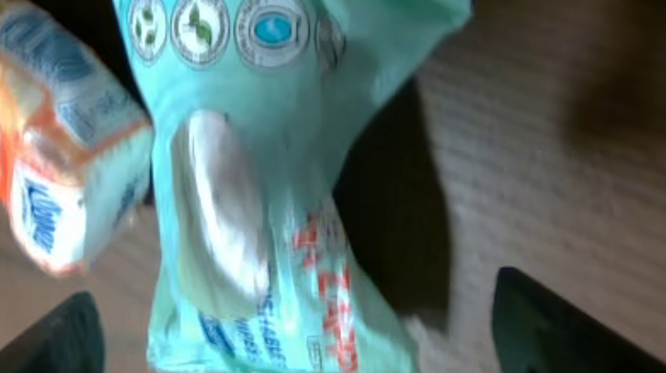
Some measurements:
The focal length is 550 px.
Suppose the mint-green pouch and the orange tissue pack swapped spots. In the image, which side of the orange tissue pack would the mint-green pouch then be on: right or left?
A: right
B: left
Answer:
B: left
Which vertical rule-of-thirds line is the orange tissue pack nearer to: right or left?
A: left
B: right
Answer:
A: left
